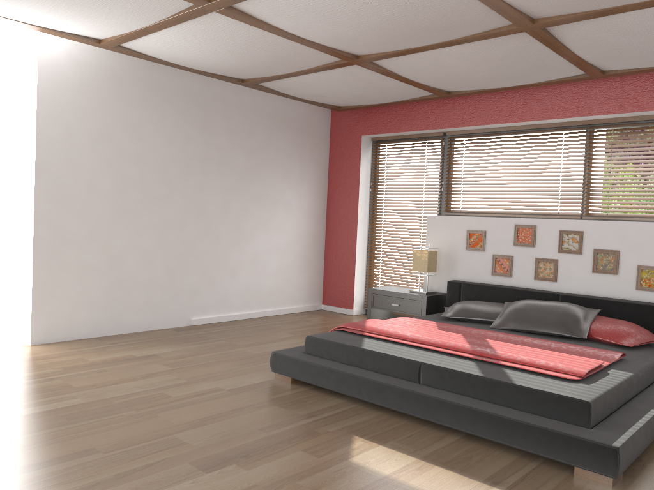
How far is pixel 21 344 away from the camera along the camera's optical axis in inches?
177

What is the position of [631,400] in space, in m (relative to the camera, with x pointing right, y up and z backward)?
(1.67, -0.85, -3.10)

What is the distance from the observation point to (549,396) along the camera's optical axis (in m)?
2.74

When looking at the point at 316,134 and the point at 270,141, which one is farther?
the point at 316,134

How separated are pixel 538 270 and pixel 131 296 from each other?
366 centimetres

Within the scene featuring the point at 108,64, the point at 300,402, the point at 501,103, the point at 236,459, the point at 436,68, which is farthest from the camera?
the point at 501,103

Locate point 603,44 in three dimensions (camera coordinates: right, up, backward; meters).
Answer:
(1.83, 1.33, -3.75)

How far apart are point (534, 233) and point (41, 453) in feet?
13.8

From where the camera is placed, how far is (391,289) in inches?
226

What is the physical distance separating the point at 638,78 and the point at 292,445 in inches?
160

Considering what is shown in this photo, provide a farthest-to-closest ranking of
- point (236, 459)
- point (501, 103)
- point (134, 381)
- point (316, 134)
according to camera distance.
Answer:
point (316, 134), point (501, 103), point (134, 381), point (236, 459)

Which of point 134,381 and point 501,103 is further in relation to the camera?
point 501,103

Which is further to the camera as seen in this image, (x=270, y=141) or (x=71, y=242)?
(x=270, y=141)

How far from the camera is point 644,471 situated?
2.61m

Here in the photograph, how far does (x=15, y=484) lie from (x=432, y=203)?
4.80 m

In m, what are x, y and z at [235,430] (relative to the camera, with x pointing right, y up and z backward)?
(-0.47, -0.95, -2.88)

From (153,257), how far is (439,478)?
3592mm

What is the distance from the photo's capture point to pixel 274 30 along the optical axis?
3.84 meters

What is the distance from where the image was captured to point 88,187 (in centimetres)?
474

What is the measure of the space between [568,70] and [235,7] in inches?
105

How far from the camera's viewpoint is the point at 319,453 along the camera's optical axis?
2645mm

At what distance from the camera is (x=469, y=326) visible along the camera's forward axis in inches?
175

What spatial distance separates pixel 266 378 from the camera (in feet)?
12.7
